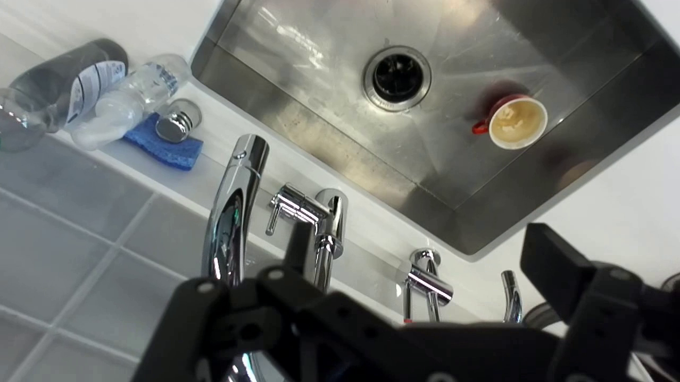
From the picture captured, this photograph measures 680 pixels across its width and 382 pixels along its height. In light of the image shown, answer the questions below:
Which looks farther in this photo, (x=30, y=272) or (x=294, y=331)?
(x=30, y=272)

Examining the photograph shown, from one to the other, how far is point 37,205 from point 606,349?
1.581ft

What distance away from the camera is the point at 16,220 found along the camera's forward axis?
0.377 meters

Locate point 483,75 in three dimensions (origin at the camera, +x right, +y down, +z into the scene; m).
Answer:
(0.246, -0.199, 0.668)

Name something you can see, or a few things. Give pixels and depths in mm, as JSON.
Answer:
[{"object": "small chrome tap", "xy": [429, 282], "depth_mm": 606}, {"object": "blue sponge", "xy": [164, 146], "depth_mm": 508}, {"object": "red cup", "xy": [515, 124], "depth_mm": 688}, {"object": "steel basin", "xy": [467, 48], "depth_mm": 644}, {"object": "faucet", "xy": [231, 218], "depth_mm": 267}]

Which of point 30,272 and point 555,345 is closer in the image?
point 555,345

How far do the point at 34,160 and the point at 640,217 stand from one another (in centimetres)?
83.1

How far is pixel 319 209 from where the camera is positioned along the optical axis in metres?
0.555

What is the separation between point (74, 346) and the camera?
1.115ft

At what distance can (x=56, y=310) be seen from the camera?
348 mm

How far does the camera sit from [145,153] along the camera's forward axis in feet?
1.679

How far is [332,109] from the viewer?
71.5 cm

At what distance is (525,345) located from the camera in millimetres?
88

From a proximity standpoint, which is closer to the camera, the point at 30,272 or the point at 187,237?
the point at 30,272

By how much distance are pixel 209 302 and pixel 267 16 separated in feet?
2.036

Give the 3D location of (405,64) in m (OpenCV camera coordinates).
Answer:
(0.111, -0.216, 0.666)

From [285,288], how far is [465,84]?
653 millimetres

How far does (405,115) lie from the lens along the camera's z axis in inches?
28.28
